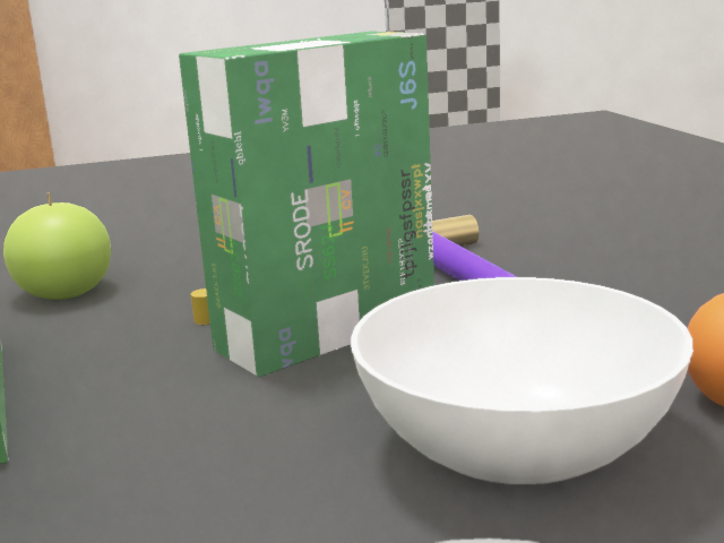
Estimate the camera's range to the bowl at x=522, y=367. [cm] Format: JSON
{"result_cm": 54.1}

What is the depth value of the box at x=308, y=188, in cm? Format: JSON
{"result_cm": 58.0}

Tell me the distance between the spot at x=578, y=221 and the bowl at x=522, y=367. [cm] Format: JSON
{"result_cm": 37.8}

